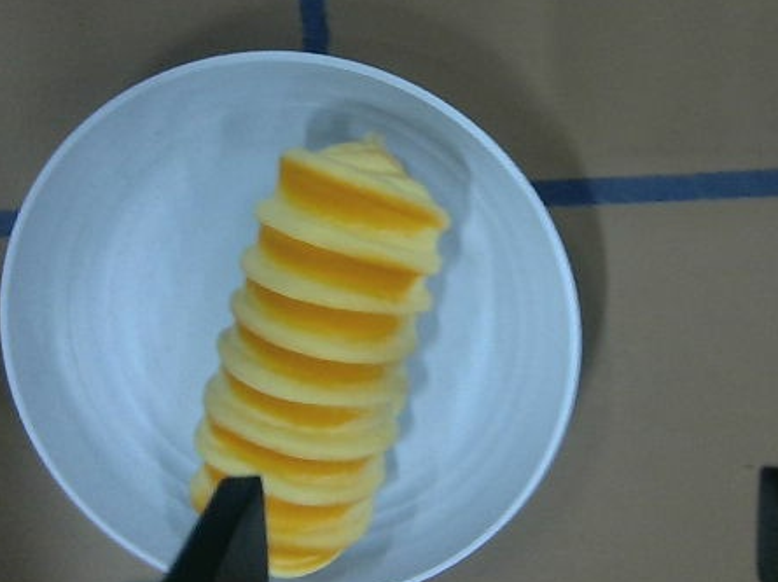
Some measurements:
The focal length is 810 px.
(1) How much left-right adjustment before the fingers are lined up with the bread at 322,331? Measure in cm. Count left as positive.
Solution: 5.1
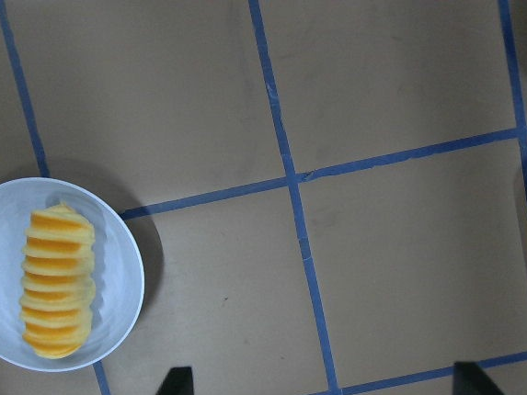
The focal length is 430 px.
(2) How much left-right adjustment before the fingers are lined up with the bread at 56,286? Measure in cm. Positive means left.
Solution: 23.5
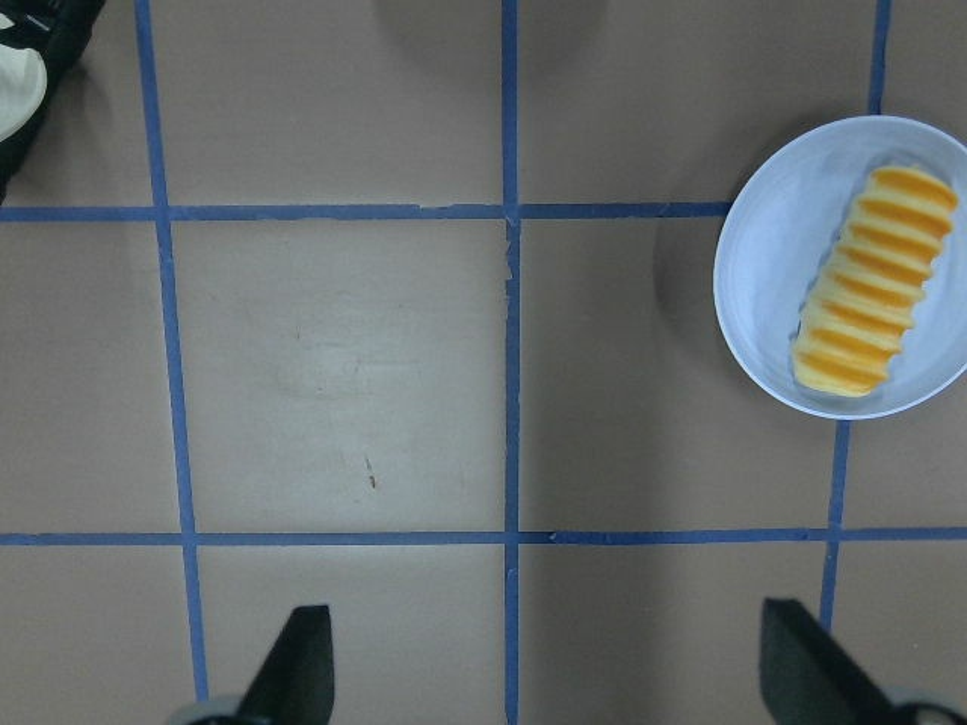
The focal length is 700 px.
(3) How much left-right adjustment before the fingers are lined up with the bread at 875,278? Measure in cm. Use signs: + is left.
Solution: -23.5
